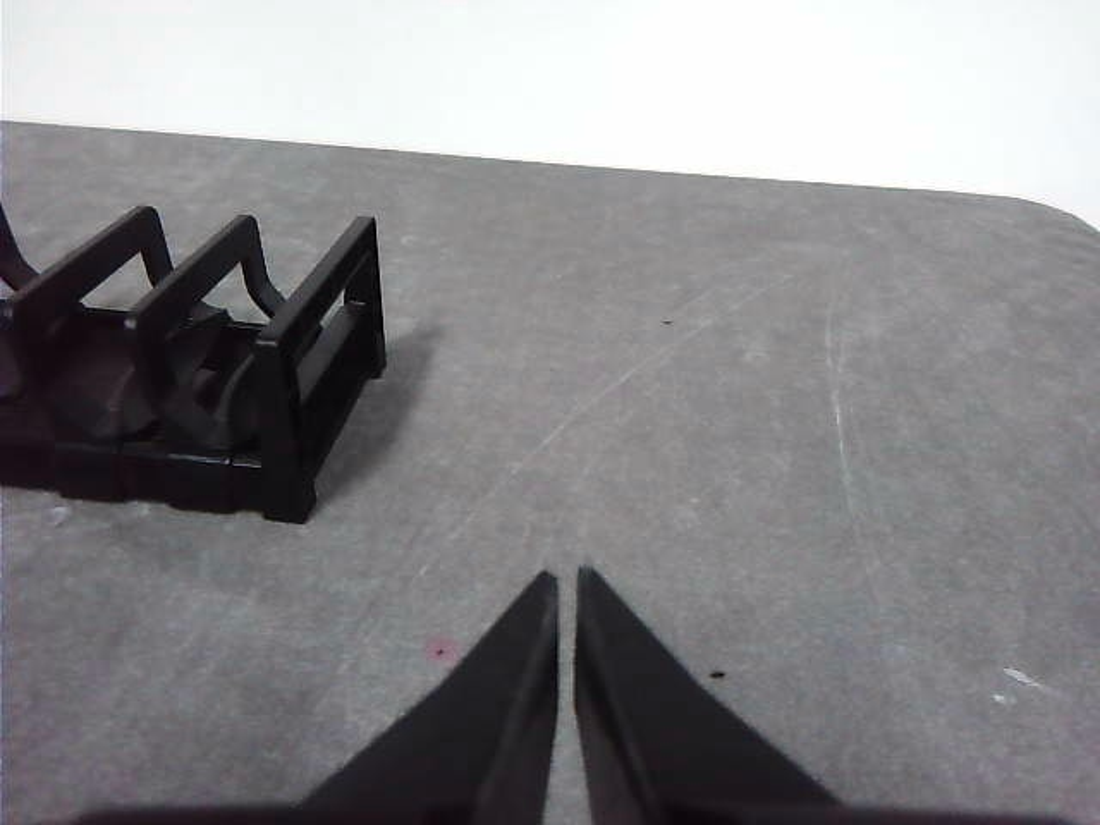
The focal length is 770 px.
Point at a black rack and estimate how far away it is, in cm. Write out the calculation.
Pixel: (174, 403)
Endpoints: (181, 507), (194, 255)
Apparent span = sqrt((194 - 181)^2 + (507 - 255)^2) = 252 px
Real span ≈ 9.7 cm
Distance from the camera = focal length * real span / apparent span = 770 * 9.7 / 252 = 29.6 cm
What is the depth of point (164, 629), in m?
0.25
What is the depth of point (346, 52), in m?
0.65
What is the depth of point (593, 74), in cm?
64.9
